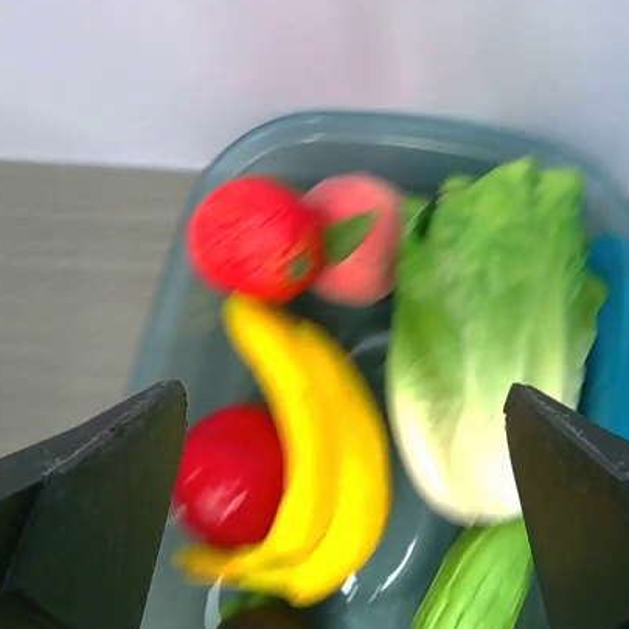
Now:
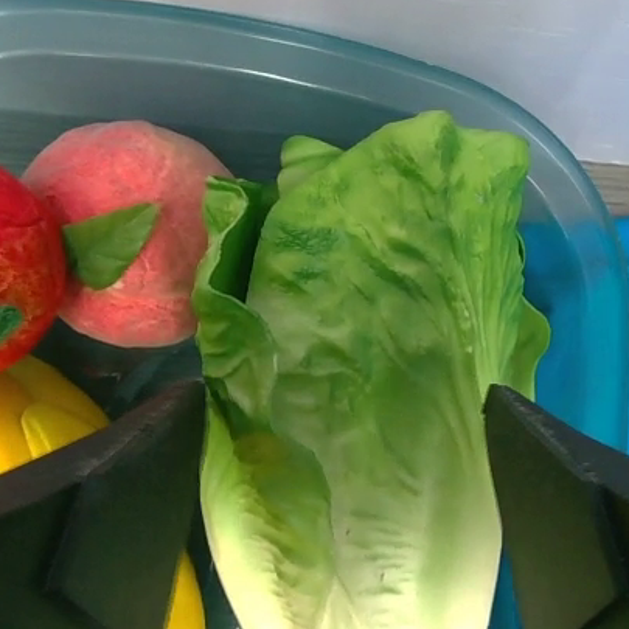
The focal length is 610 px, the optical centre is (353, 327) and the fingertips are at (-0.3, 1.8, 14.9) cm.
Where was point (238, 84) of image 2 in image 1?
[419, 154]
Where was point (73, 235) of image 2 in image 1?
[329, 230]
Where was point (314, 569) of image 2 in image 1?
[452, 405]
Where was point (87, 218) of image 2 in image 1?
[336, 221]
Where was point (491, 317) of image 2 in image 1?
[557, 272]
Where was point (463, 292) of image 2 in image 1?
[541, 258]
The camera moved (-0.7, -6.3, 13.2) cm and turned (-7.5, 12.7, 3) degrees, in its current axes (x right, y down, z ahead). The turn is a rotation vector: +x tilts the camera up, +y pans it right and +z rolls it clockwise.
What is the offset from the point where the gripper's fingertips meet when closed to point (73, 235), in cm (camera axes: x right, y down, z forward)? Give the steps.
Match in image 1: (329, 230)
Lens distortion: small
Without the rotation = (329, 230) rotated by (7.5, -12.7, -3) degrees = (179, 146)
Shift in x = 179 - 73 = 106 px
Pixels from centre = 179 - 353 = -174 px
Depth = (focal length * move right - pixels from centre * move ahead) / shift = (610 * (-0.7) - (-174) * 13.2) / 106 = (-427 - (-2296.8)) / 106 = 1869.8 / 106 = 17.6 cm
Right of the camera = (x - centre x) * depth / focal length = (73 - 353) * 17.6 / 610 = -8.1 cm
Down from the camera = (y - centre y) * depth / focal length = (235 - 327) * 17.6 / 610 = -2.7 cm
Offset = (right, down, depth) - fingertips = (-8.1, -2.7, 17.6) - (-0.3, 1.8, 14.9) = (-7.8, -4.5, 2.7) cm
Between the fingers? no
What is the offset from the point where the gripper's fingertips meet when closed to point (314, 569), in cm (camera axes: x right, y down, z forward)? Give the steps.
Match in image 1: (452, 405)
Lens distortion: small
Without the rotation = (452, 405) rotated by (7.5, -12.7, -3) degrees = (317, 322)
Shift in y = 322 - 569 = -247 px
Pixels from centre = 322 - 327 = -5 px
Depth = (focal length * move down - pixels from centre * move ahead) / shift = (610 * (-6.3) - (-5) * 13.2) / (-247) = (-3843 - (-66)) / (-247) = -3777 / (-247) = 15.3 cm
Right of the camera = (x - centre x) * depth / focal length = (314 - 353) * 15.3 / 610 = -1.0 cm
Down from the camera = (y - centre y) * depth / focal length = (569 - 327) * 15.3 / 610 = 6.1 cm
Offset = (right, down, depth) - fingertips = (-1.0, 6.1, 15.3) - (-0.3, 1.8, 14.9) = (-0.7, 4.3, 0.4) cm
Between the fingers? no
